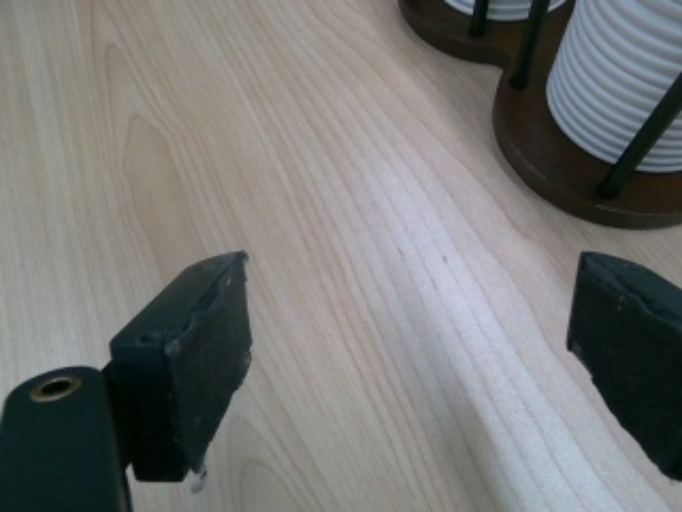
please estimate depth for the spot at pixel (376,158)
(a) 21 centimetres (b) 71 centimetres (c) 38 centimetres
a
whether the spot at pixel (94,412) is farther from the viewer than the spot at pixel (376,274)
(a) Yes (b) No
b
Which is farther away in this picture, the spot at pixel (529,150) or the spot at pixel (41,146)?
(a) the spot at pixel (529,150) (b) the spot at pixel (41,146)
b
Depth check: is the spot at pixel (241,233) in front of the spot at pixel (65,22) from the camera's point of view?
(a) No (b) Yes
b
